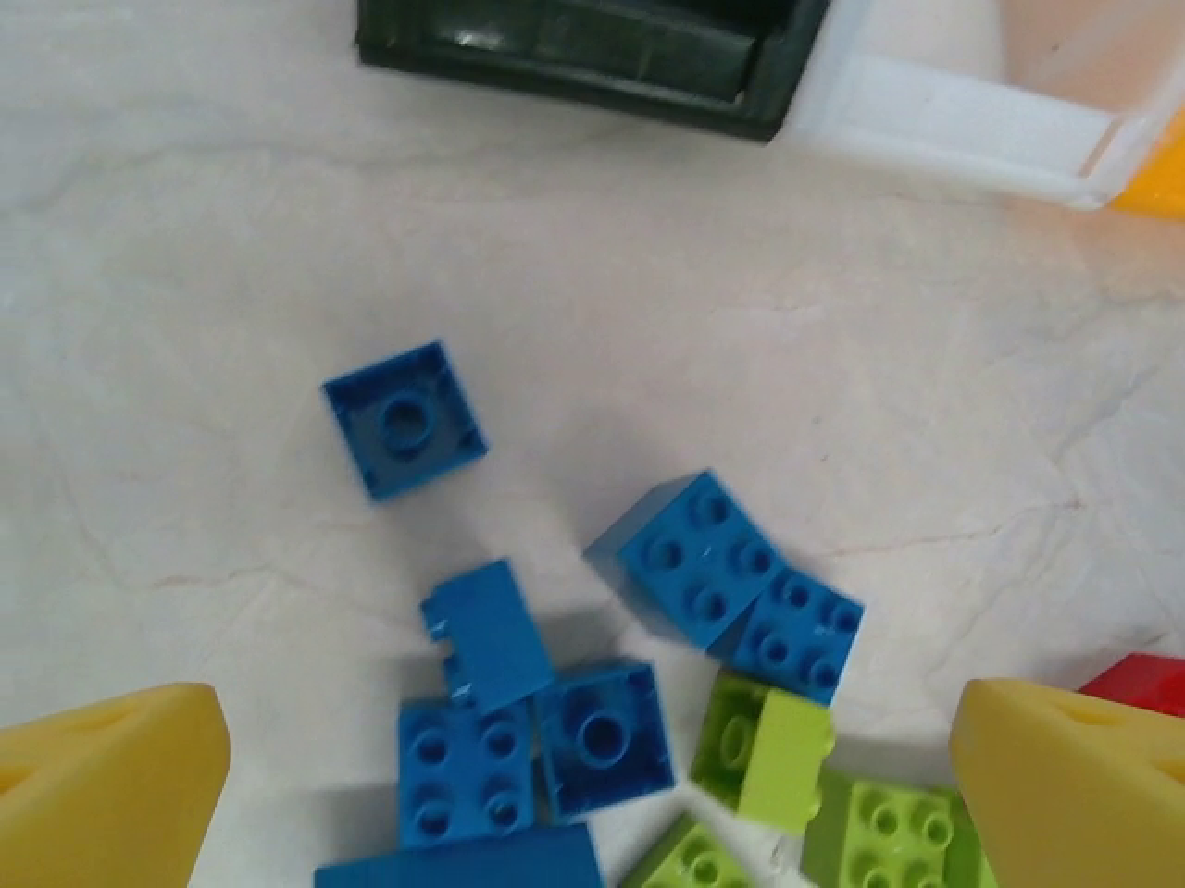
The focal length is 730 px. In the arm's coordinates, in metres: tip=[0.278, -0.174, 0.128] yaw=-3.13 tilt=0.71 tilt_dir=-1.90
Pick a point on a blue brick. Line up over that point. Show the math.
Blue brick: pixel (500, 665)
Spot straight below the gripper: (492, 668)
Error right in the image ≈ 0.001 m
Error up in the image ≈ 0.001 m
Image right, in the arm's axes = (cos(yaw), sin(yaw)) = (cos(-3.13), sin(-3.13)) = (-1.000, -0.012)
Image up, in the arm's axes = (-sin(yaw), cos(yaw)) = (0.012, -1.000)
Move = error right × image right + error up × image up = 0.001 × (-1.000, -0.012) + 0.001 × (0.012, -1.000) = (-0.001, -0.001) m
New position = tip + move = (0.278, -0.174) + (-0.001, -0.001) = (0.277, -0.175) m
Distance to move = √((-0.001)² + (-0.001)²) = 0.001 m
Lined up before moving (within 0.02 m)? 0.001 < 0.02, so yes
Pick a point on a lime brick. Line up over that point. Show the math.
Lime brick: pixel (767, 739)
Spot straight below the gripper: (492, 668)
Error right in the image ≈ 0.068 m
Error up in the image ≈ -0.019 m
Image right, in the arm's axes = (cos(yaw), sin(yaw)) = (cos(-3.13), sin(-3.13)) = (-1.000, -0.012)
Image up, in the arm's axes = (-sin(yaw), cos(yaw)) = (0.012, -1.000)
Move = error right × image right + error up × image up = 0.068 × (-1.000, -0.012) + (-0.019) × (0.012, -1.000) = (-0.068, 0.018) m
New position = tip + move = (0.278, -0.174) + (-0.068, 0.018) = (0.210, -0.156) m
Distance to move = √((-0.068)² + 0.018²) = 0.070 m
Lined up before moving (within 0.02 m)? 0.070 ≥ 0.02, so no
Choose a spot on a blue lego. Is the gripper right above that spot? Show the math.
Blue lego: pixel (404, 417)
Spot straight below the gripper: (492, 668)
Error right in the image ≈ -0.022 m
Error up in the image ≈ 0.061 m
Image right, in the arm's axes = (cos(yaw), sin(yaw)) = (cos(-3.13), sin(-3.13)) = (-1.000, -0.012)
Image up, in the arm's axes = (-sin(yaw), cos(yaw)) = (0.012, -1.000)
Move = error right × image right + error up × image up = -0.022 × (-1.000, -0.012) + 0.061 × (0.012, -1.000) = (0.023, -0.061) m
New position = tip + move = (0.278, -0.174) + (0.023, -0.061) = (0.301, -0.235) m
Distance to move = √(0.023² + (-0.061)²) = 0.065 m
Lined up (within 0.02 m)? 0.065 ≥ 0.02, so no
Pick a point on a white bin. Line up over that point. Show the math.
White bin: pixel (1047, 100)
Spot straight below the gripper: (492, 668)
Error right in the image ≈ 0.160 m
Error up in the image ≈ 0.162 m
Image right, in the arm's axes = (cos(yaw), sin(yaw)) = (cos(-3.13), sin(-3.13)) = (-1.000, -0.012)
Image up, in the arm's axes = (-sin(yaw), cos(yaw)) = (0.012, -1.000)
Move = error right × image right + error up × image up = 0.160 × (-1.000, -0.012) + 0.162 × (0.012, -1.000) = (-0.158, -0.164) m
New position = tip + move = (0.278, -0.174) + (-0.158, -0.164) = (0.120, -0.338) m
Distance to move = √((-0.158)² + (-0.164)²) = 0.228 m
Lined up before moving (within 0.02 m)? 0.228 ≥ 0.02, so no
